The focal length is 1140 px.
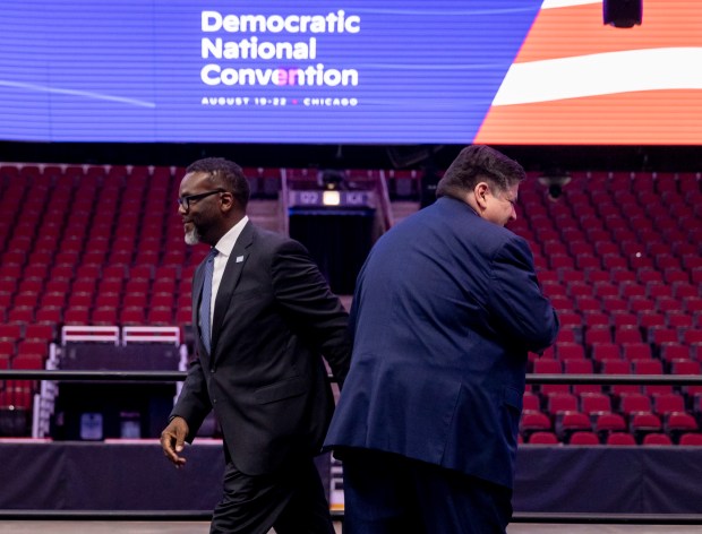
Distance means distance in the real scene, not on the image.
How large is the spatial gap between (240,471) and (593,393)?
31.5ft

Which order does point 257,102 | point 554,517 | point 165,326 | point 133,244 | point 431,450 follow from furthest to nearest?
point 133,244 → point 165,326 → point 257,102 → point 554,517 → point 431,450

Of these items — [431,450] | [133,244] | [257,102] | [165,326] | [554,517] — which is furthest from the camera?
[133,244]

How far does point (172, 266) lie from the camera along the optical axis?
47.9ft

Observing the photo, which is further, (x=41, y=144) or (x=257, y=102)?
(x=41, y=144)

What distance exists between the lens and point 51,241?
15.4 m

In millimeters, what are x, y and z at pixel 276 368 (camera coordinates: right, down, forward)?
(-197, 270, 3023)

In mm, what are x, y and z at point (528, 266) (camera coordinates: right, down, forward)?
(413, -1, 2646)

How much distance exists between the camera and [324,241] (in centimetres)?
1866

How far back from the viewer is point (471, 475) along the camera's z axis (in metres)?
2.58

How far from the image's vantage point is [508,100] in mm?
10867

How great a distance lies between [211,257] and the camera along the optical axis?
10.4 ft

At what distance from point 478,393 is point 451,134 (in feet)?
27.8

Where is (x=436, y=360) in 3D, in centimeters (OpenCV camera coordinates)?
(20, 21, 260)

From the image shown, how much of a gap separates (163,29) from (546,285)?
6.02m

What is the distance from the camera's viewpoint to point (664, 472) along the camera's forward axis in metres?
5.73

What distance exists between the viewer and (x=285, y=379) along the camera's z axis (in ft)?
9.91

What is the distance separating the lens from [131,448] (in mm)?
5457

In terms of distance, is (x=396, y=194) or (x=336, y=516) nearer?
(x=336, y=516)

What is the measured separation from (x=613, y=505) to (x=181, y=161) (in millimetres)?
10279

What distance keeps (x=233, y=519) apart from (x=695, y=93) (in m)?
8.97

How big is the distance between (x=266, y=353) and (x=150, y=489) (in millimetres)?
2791

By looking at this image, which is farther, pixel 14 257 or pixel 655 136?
pixel 14 257
